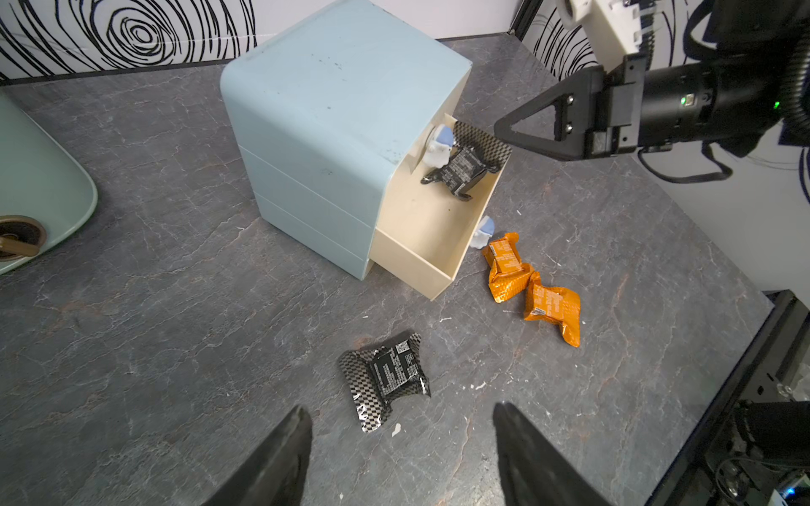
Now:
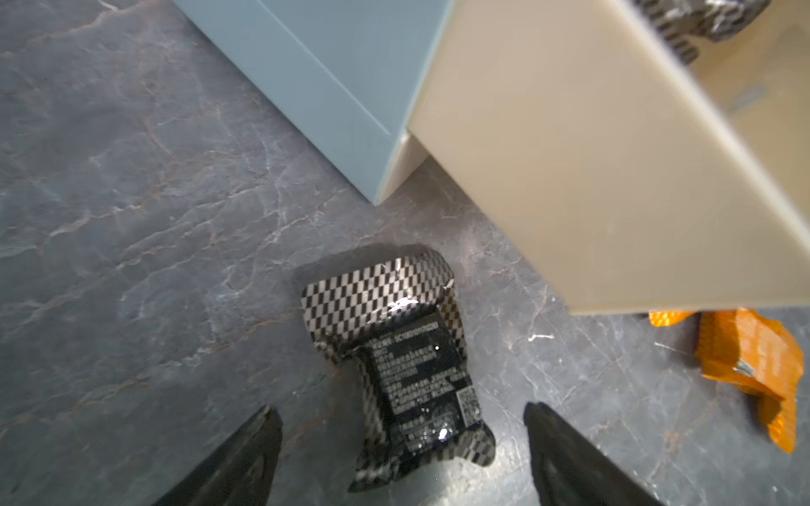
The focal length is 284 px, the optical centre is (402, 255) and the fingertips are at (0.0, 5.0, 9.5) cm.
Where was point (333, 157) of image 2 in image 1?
[340, 265]
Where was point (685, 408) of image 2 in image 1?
[523, 337]
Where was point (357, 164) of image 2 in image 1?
[351, 267]
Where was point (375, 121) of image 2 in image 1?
[356, 256]
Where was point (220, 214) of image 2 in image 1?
[302, 299]
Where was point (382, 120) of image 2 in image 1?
[359, 256]
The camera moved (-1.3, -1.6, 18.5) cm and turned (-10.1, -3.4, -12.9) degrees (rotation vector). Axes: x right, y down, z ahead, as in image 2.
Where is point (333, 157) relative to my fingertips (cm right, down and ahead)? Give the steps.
Same point in image 1: (340, 265)
Lens distortion: small, but non-square pixels can throw off triangulation
Estimated depth ≈ 12.2 cm
Right of the camera ≈ -3.0 cm
Down from the camera ≈ -3.9 cm
Offset = (right, down, depth) − fingertips = (-3.0, -3.9, 12.2) − (0.0, 5.0, 9.5) = (-3.0, -8.9, 2.7) cm
Would the fingertips close on that exact spot? no
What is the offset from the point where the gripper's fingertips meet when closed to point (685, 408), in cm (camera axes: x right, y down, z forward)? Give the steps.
Same point in image 1: (523, 337)
Lens distortion: small
Without the rotation = (523, 337) rotated by (10.1, 3.4, 12.9) degrees = (522, 313)
Parallax in x = 522 − 685 = -163 px
Pixels from centre = 522 − 402 = 120 px
Depth = (focal length × move right − pixels from centre × move ahead) / parallax = (284 × (-1.3) − 120 × 18.5) / (-163) = (-369.2 − 2220) / (-163) = -2589.2 / (-163) = 15.9 cm
Right of the camera ≈ 16.0 cm
Down from the camera ≈ 8.0 cm
Offset = (right, down, depth) − fingertips = (16.0, 8.0, 15.9) − (0.0, 5.0, 9.5) = (16.0, 3.0, 6.4) cm
Would the fingertips close on that exact spot? no
